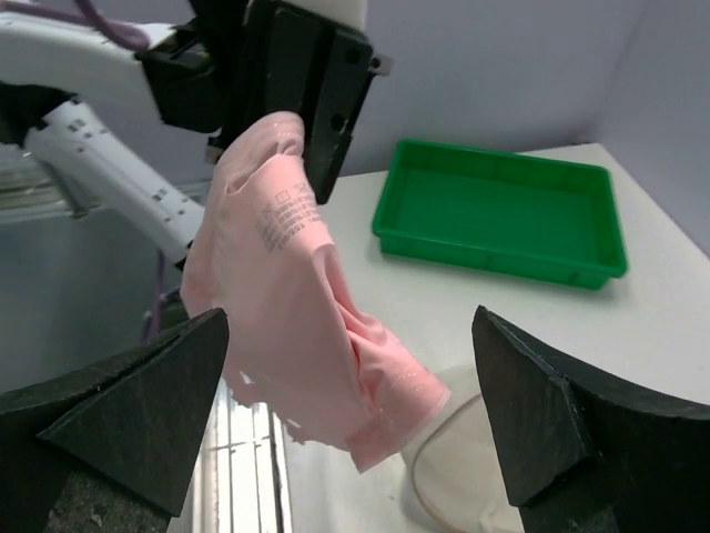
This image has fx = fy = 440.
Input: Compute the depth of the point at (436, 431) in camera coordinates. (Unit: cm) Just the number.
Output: 51.4
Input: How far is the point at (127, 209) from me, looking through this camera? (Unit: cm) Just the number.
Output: 48.4
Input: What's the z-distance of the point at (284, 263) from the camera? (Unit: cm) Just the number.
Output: 17.3
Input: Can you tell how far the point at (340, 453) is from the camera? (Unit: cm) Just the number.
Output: 50.8
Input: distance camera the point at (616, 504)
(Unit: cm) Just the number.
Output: 6.6
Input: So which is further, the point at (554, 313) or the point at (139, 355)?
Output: point at (554, 313)
